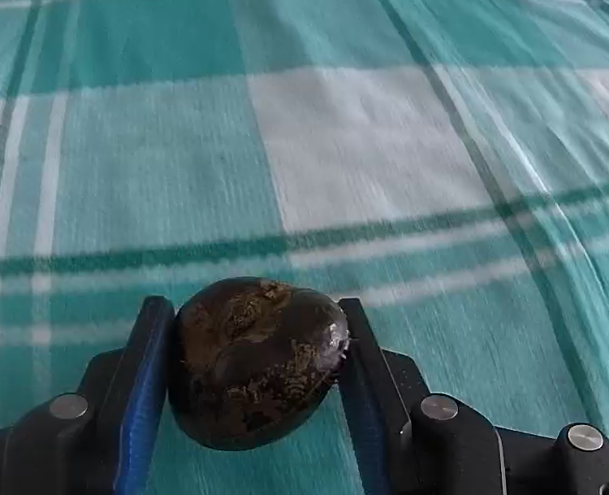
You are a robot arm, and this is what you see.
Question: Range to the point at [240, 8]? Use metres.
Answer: It's about 0.218 metres away.

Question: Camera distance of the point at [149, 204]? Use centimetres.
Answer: I'd estimate 15.7 centimetres.

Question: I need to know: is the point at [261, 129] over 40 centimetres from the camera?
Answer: No

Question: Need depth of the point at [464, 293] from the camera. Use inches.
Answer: It's 6.1 inches away.

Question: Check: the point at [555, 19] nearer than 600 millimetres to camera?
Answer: Yes

